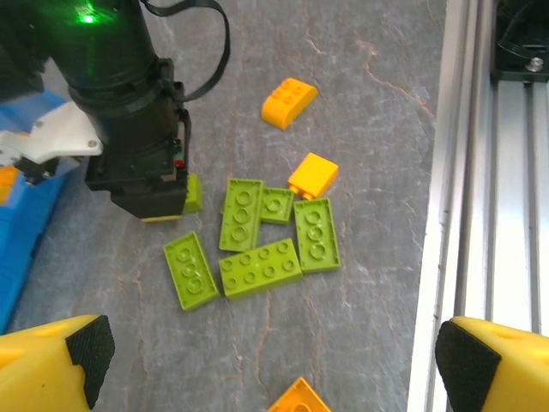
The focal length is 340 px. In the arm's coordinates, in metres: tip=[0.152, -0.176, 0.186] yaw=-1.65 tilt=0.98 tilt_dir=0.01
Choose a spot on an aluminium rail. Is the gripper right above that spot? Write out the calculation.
Aluminium rail: at (481, 171)
Where the gripper would land: (313, 375)
Error right in the image ≈ 0.163 m
Error up in the image ≈ 0.161 m
Image right, in the arm's axes = (cos(yaw), sin(yaw)) = (cos(-1.65), sin(-1.65)) = (-0.079, -0.997)
Image up, in the arm's axes = (-sin(yaw), cos(yaw)) = (0.997, -0.079)
Move = error right × image right + error up × image up = 0.163 × (-0.079, -0.997) + 0.161 × (0.997, -0.079) = (0.148, -0.175) m
New position = tip + move = (0.152, -0.176) + (0.148, -0.175) = (0.300, -0.351) m
Length of the move = √(0.148² + (-0.175)²) = 0.229 m
Lined up (within 0.02 m)? 0.229 ≥ 0.02, so no
